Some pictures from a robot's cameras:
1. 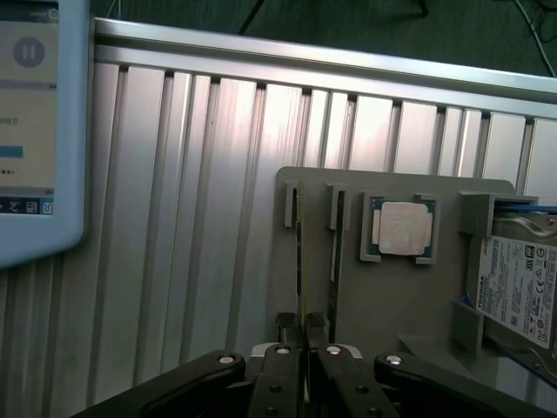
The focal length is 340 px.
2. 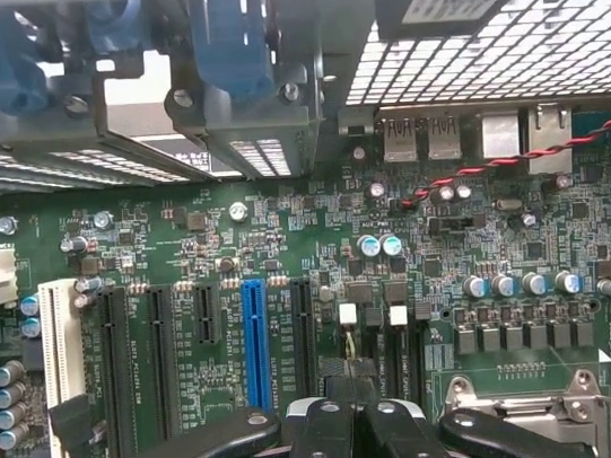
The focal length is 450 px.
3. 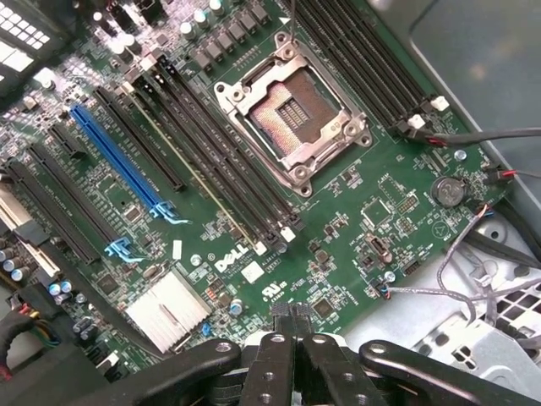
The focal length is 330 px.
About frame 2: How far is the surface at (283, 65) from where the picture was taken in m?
Roughly 0.084 m.

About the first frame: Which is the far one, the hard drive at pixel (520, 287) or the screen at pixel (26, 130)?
The screen, it's more distant.

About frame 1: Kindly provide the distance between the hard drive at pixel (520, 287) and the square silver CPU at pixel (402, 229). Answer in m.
Estimated: 0.087 m.

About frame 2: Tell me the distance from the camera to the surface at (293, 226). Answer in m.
The camera is 0.195 m from the surface at (293, 226).

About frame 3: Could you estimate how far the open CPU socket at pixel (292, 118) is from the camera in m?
It's 0.238 m away.

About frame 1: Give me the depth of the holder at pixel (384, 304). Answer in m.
The camera is 0.290 m from the holder at pixel (384, 304).

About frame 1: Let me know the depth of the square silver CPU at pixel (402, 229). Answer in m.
Approximately 0.276 m.

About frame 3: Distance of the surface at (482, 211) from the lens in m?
0.227 m from the camera.

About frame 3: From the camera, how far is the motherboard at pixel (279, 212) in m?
0.240 m, roughly.

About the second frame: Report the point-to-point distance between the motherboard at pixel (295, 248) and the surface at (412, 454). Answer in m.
roughly 0.119 m

